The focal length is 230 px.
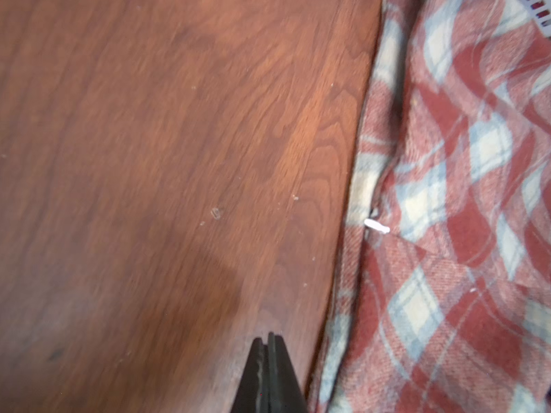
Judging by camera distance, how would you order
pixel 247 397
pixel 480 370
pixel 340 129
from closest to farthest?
pixel 247 397
pixel 340 129
pixel 480 370

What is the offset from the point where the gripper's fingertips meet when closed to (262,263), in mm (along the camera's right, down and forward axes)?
(-4, -29, 7)

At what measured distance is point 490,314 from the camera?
0.180m

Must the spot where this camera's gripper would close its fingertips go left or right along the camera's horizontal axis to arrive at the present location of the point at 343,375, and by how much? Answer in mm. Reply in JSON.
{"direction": "right", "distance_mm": 38}

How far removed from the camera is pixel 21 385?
0.200ft

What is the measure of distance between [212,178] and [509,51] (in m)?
0.298

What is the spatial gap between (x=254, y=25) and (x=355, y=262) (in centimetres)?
12.0

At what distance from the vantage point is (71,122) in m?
0.069

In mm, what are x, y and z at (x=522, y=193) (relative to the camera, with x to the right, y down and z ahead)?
(233, -11, 225)

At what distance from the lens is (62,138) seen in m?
0.068

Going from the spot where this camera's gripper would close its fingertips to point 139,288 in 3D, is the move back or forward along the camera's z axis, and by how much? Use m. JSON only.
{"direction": "back", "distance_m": 0.018}

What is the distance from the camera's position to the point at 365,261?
0.437 feet

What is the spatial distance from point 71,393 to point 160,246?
46 mm

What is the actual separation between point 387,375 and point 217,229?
0.427ft

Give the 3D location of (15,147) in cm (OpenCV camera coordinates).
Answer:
(-7.2, -1.5, 6.2)

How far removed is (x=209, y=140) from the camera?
0.300ft

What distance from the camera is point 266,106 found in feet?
0.345

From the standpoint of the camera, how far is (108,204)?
7.3 cm

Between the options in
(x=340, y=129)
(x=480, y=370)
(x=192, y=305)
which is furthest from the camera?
(x=480, y=370)

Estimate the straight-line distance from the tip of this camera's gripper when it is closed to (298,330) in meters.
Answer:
0.020

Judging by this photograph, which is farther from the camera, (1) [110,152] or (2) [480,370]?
(2) [480,370]

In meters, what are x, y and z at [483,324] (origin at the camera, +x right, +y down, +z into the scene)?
(0.154, 0.082, 0.173)

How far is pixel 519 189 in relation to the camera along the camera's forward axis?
22.2 centimetres

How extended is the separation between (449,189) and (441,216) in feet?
0.071

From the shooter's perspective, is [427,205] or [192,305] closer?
[192,305]

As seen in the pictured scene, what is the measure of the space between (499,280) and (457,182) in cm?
8.7

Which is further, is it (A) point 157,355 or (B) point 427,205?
(B) point 427,205
